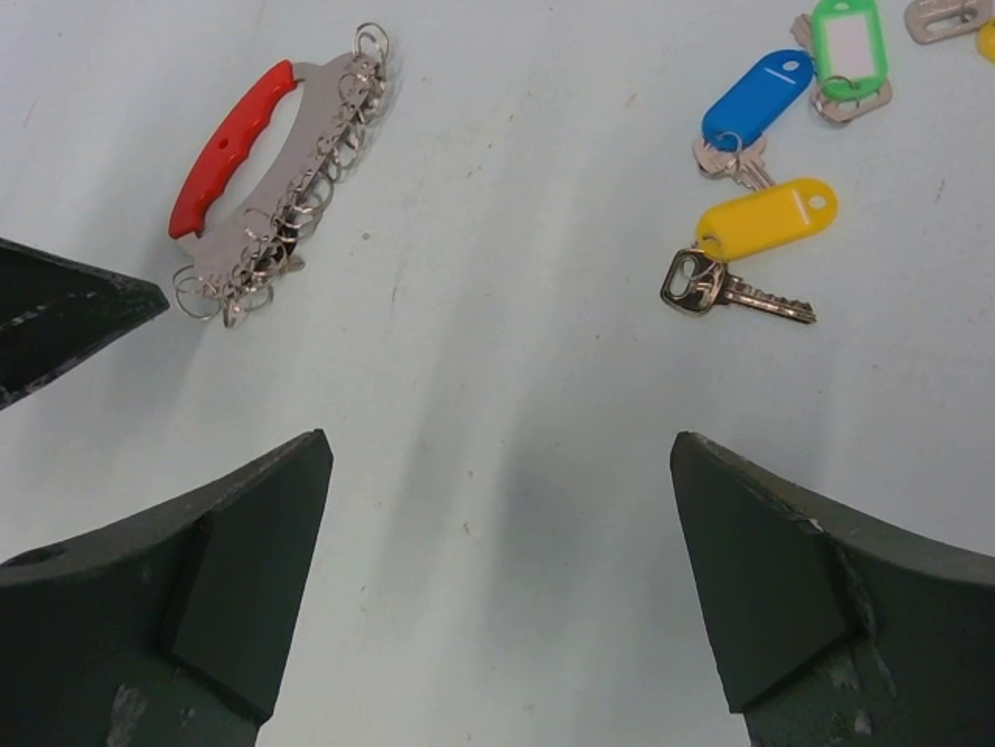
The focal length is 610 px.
- Is the closest approach of the TCP's axis to the blue-headed key at (779, 78) within 2 in? Write 1 for yes and 0 for no.
= 0
- fingertips to the blue-headed key at (779, 78), forward component along the tool axis only? [inches]
= 6.0
- Along the viewing direction, how far away is the green tag? [inches]
= 8.8
- Fingertips: closer than 10 in to the yellow-headed key at (782, 213)? Write 1 for yes and 0 for no.
= 1
- aim check on the green tag, tolerance 2 in
Write 1 for yes and 0 for no.
= 0
